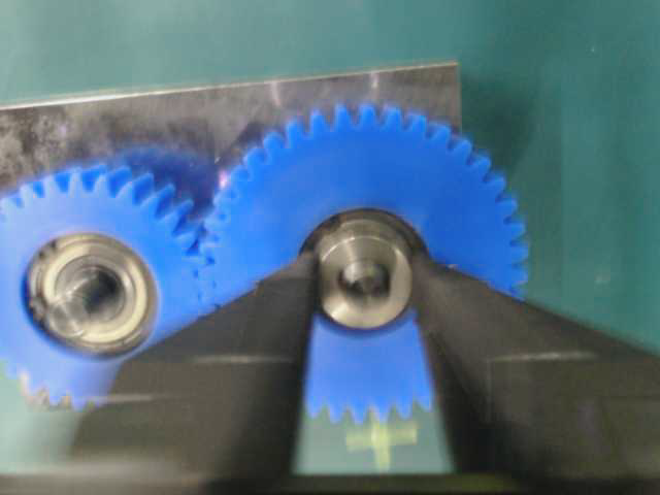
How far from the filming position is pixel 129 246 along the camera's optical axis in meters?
0.169

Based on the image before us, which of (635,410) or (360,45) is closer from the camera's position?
(635,410)

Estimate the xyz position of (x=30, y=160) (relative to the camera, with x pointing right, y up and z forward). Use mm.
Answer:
(-89, 29, 203)

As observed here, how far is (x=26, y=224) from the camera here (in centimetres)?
16.8

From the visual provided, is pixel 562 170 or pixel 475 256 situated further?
pixel 562 170

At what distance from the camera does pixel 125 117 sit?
0.200m

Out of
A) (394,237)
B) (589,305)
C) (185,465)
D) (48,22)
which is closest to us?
(185,465)

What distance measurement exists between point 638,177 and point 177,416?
0.671 feet

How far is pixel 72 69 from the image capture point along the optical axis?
0.221 m

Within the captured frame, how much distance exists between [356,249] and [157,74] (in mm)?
103

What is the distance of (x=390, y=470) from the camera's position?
26.0 cm

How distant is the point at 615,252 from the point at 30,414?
8.78 inches

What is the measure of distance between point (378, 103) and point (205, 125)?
52mm

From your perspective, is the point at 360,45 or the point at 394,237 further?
the point at 360,45

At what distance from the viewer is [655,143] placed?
0.230 m

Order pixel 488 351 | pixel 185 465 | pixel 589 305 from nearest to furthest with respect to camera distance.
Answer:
pixel 185 465 < pixel 488 351 < pixel 589 305

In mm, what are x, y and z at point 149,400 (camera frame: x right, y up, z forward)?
(-21, -17, 80)

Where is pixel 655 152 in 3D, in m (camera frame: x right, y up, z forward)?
(0.114, 0.036, 0.231)

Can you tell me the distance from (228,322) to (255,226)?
6.4 cm

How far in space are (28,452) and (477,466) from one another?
0.202 meters

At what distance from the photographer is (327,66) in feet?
0.729

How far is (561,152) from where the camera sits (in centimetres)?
23.0

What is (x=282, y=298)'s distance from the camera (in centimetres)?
12.0
